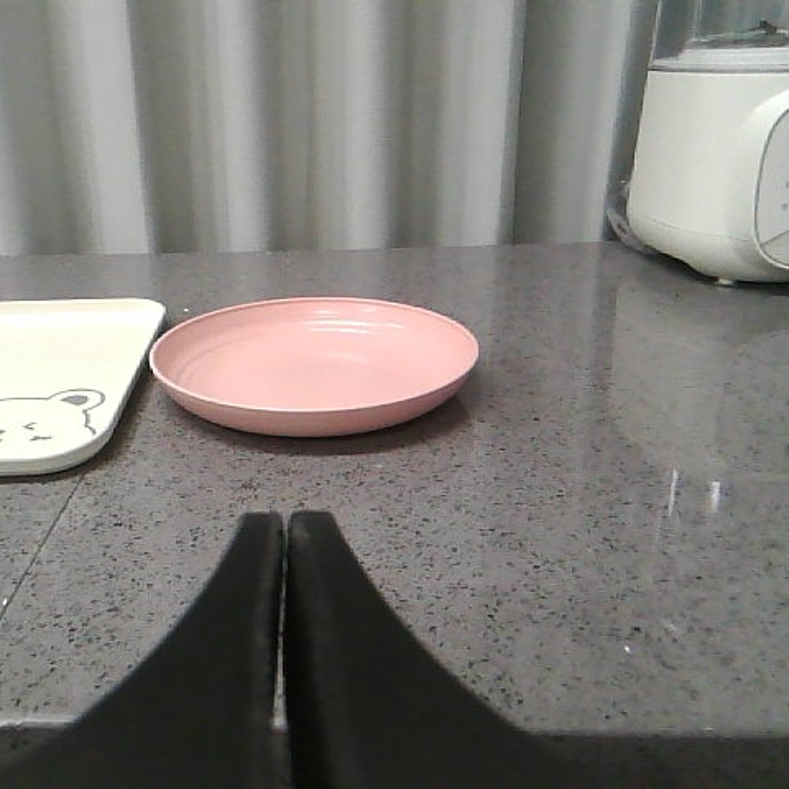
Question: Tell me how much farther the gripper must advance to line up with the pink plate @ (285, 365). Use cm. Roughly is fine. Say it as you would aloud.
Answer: thirty-eight centimetres

